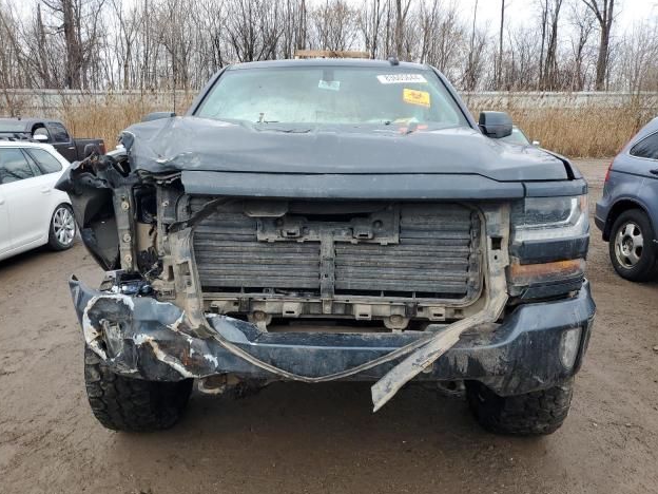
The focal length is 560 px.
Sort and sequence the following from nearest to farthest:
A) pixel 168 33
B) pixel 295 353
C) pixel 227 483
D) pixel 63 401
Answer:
pixel 295 353 < pixel 227 483 < pixel 63 401 < pixel 168 33

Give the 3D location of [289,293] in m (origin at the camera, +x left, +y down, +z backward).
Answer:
(0.17, 0.20, -2.33)

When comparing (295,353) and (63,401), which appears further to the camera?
(63,401)

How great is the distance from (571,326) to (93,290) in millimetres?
1923

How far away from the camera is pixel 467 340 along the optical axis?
215 centimetres

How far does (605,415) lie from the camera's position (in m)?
3.12

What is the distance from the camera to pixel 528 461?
8.86 feet

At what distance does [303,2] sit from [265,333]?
20850 millimetres

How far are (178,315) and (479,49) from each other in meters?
25.9

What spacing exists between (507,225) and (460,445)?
1268 mm

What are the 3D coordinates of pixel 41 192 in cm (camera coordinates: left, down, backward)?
(349, -66, -673)

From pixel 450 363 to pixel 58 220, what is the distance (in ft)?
21.0

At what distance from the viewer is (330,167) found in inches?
83.0

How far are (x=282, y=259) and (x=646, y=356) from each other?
9.92 ft

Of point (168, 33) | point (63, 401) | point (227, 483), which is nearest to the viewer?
point (227, 483)

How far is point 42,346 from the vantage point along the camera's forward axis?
4043 millimetres

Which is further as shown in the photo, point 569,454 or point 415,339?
point 569,454

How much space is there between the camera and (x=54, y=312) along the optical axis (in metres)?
4.76

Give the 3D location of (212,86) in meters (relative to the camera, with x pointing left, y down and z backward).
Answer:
(0.84, -1.15, -3.98)

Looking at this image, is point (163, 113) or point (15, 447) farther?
point (163, 113)

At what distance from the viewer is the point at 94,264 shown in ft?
21.1

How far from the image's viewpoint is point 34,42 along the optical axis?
812 inches

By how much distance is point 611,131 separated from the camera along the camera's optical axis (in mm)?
16861
